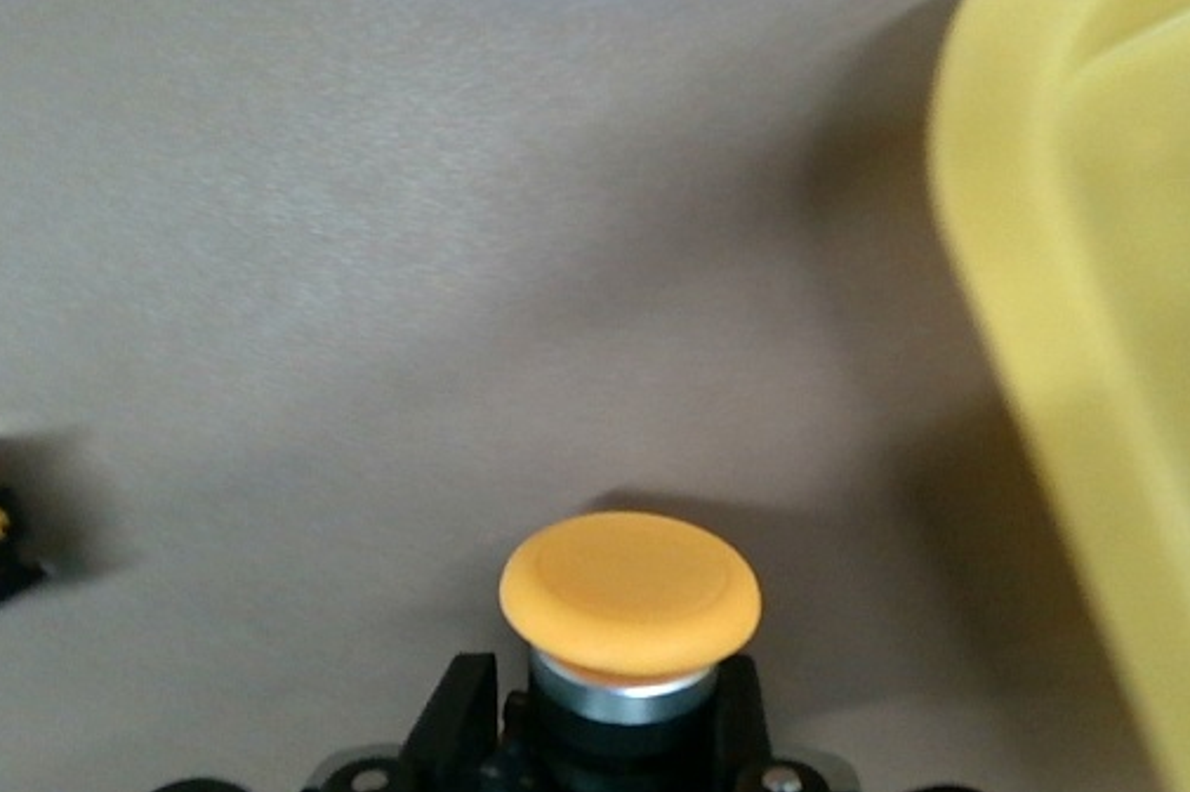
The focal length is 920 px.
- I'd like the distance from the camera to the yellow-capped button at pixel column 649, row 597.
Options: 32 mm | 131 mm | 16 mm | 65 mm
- 131 mm
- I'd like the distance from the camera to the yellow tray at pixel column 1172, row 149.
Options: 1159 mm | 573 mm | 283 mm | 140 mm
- 140 mm
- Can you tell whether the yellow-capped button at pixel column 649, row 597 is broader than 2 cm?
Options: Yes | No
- Yes
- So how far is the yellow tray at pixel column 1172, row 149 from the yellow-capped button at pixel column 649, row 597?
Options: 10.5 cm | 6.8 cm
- 10.5 cm
